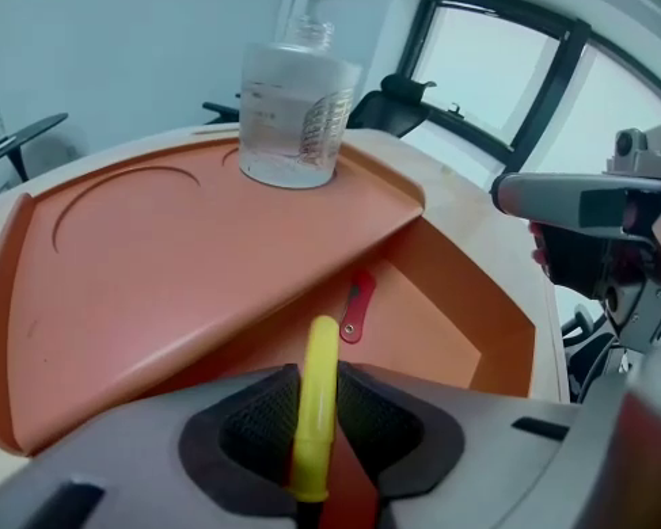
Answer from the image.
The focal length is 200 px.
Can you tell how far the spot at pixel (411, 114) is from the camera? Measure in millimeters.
826 millimeters
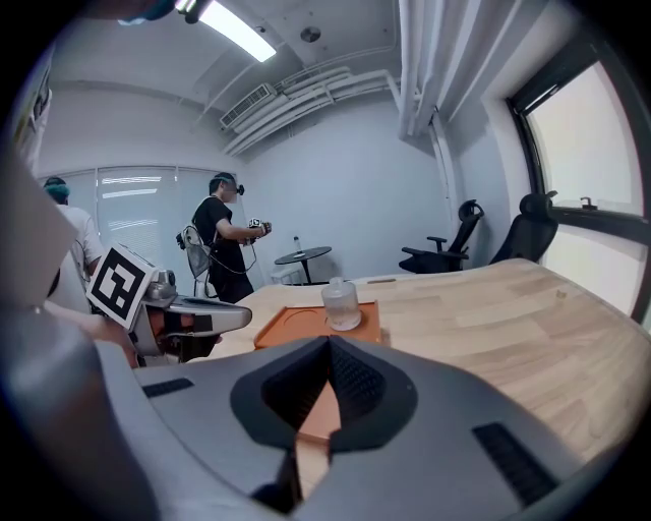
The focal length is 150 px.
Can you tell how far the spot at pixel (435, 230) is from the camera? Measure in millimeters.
1787 millimeters
